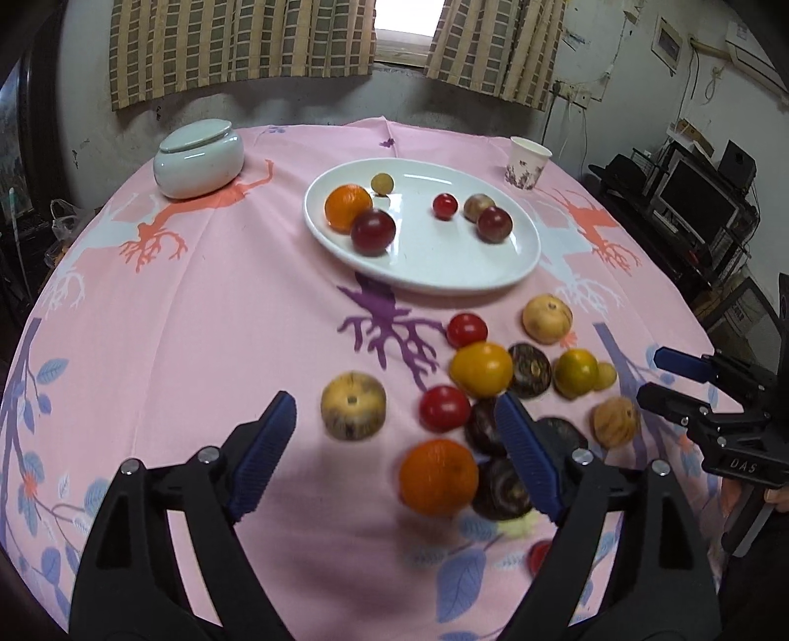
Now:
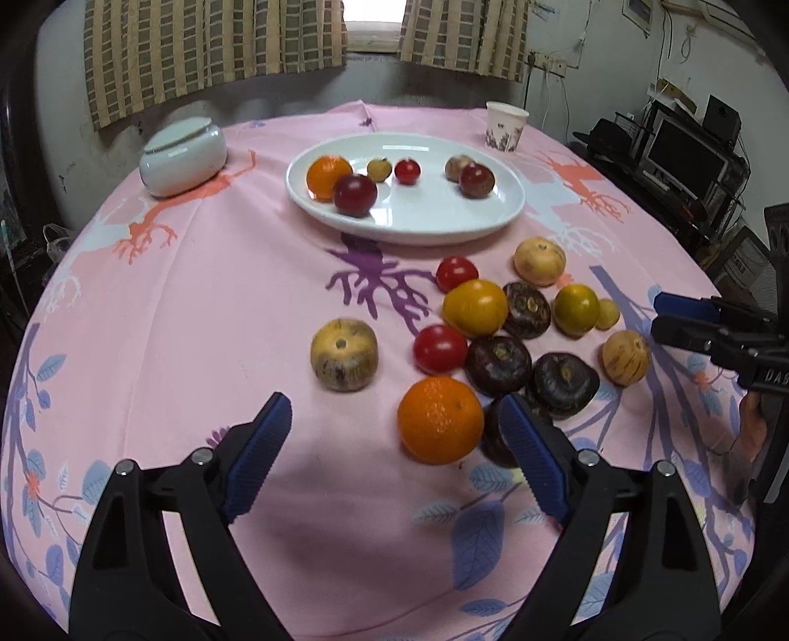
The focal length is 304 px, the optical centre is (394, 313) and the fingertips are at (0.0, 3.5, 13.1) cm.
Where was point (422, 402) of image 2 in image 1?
[423, 460]
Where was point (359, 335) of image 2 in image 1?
[370, 393]
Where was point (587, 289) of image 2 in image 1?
[589, 355]
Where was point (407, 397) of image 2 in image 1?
[410, 454]
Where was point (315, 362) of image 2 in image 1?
[326, 414]
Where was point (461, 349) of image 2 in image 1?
[464, 412]
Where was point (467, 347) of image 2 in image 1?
[470, 409]
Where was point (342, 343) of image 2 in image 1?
[353, 400]
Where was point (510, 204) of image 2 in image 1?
[525, 257]
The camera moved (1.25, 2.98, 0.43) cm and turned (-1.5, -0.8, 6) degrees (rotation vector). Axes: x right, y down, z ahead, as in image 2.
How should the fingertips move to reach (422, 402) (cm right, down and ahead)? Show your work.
Same point in image 1: (423, 460)
Lens distortion: too large to triangulate
Estimated depth ≈ 13.6 cm
Right of the camera = (x − centre x) × depth / focal length = (422 − 394) × 13.6 / 304 = 1.3 cm
Down from the camera = (y − centre y) × depth / focal length = (402 − 313) × 13.6 / 304 = 4.0 cm
From the fingertips = (right, down, depth) − fingertips = (1.3, 4.0, 13.6) − (0.0, 3.5, 13.1) = (1.3, 0.5, 0.5) cm
Would closing now pinch that exact spot? yes
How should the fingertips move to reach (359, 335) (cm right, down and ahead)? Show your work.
Same point in image 1: (370, 393)
Lens distortion: small
Without the rotation = (370, 393) rotated by (1.5, 0.8, -6) degrees = (382, 386)
Parallax in y = 386 − 335 = 51 px
Pixels from centre = 386 − 313 = 73 px
Depth = (focal length × move down − pixels from centre × move ahead) / parallax = (304 × 2.98 − 73 × 0.43) / 51 = (905.92 − 31.39) / 51 = 874.53 / 51 = 17.1 cm
Right of the camera = (x − centre x) × depth / focal length = (359 − 394) × 17.1 / 304 = -2.0 cm
Down from the camera = (y − centre y) × depth / focal length = (335 − 313) × 17.1 / 304 = 1.2 cm
From the fingertips = (right, down, depth) − fingertips = (-2.0, 1.2, 17.1) − (0.0, 3.5, 13.1) = (-2.0, -2.3, 4.0) cm
Would closing now pinch that exact spot? no
